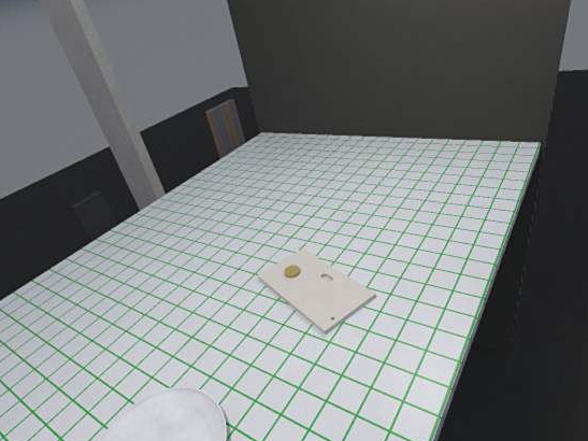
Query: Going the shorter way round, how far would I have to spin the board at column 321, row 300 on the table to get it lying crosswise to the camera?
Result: 53 degrees
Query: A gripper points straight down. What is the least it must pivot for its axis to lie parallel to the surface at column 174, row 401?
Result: 70 degrees
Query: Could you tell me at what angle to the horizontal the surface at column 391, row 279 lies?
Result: 0 degrees
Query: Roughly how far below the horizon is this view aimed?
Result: 31 degrees
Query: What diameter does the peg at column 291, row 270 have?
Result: 0.03 m
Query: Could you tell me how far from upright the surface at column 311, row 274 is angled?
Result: 90 degrees
